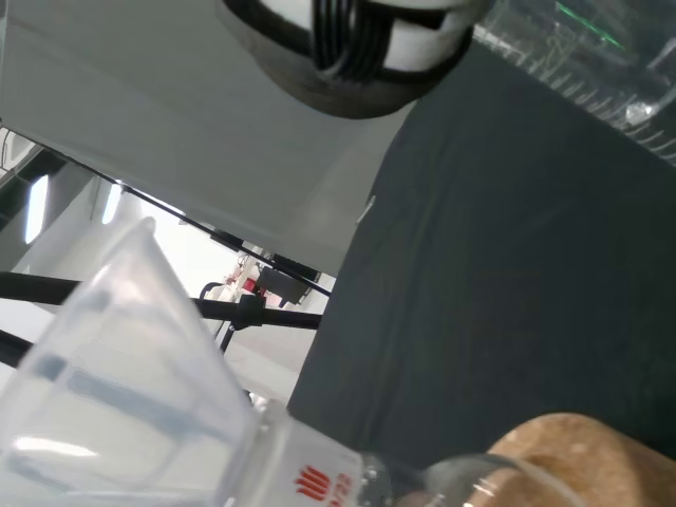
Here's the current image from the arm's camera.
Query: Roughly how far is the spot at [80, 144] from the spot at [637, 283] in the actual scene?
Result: 2074 mm
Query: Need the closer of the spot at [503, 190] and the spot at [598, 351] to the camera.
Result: The spot at [598, 351]
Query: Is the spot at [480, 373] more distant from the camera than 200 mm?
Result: Yes
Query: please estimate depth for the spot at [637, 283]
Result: 198 mm
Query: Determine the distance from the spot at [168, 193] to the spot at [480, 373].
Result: 1932 mm
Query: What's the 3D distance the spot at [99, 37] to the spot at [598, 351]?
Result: 1793 mm
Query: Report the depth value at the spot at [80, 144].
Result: 2032 mm
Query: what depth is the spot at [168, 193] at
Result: 2083 mm
